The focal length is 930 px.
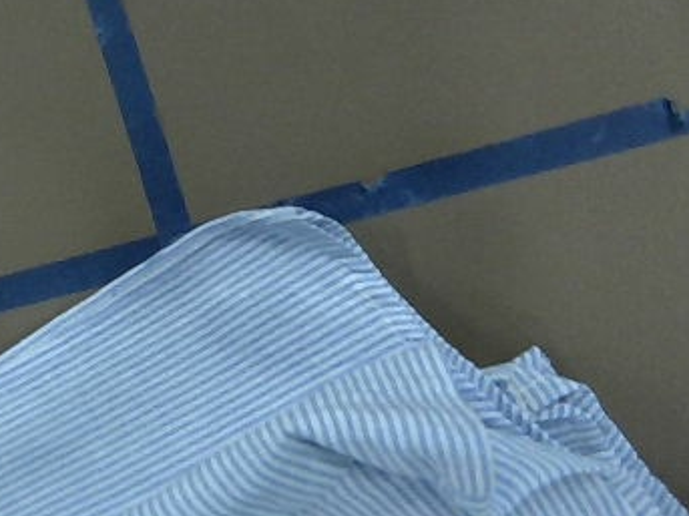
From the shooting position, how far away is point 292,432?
23.3 centimetres

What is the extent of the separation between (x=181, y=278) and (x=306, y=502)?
0.210 feet

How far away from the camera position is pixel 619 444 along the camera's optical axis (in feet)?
0.744

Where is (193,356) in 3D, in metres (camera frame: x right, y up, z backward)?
(-0.039, -0.025, -0.238)

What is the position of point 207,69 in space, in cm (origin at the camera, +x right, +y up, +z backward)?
(-3.5, 4.8, -23.3)

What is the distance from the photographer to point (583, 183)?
8.95 inches

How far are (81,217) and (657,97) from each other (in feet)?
0.480

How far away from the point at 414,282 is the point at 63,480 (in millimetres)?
107

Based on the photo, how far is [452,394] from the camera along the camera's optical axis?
0.223 metres

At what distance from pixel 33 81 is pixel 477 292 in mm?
128

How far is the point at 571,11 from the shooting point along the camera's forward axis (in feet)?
0.727

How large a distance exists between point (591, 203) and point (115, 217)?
0.120 m

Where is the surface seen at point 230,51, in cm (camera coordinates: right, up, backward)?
(-2.9, 5.3, -23.2)

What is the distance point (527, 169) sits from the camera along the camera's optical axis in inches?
8.99

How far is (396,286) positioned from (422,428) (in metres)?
0.036

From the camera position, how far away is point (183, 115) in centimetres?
23.6

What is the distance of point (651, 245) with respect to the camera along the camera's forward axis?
22.8cm

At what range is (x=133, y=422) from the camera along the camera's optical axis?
243 millimetres
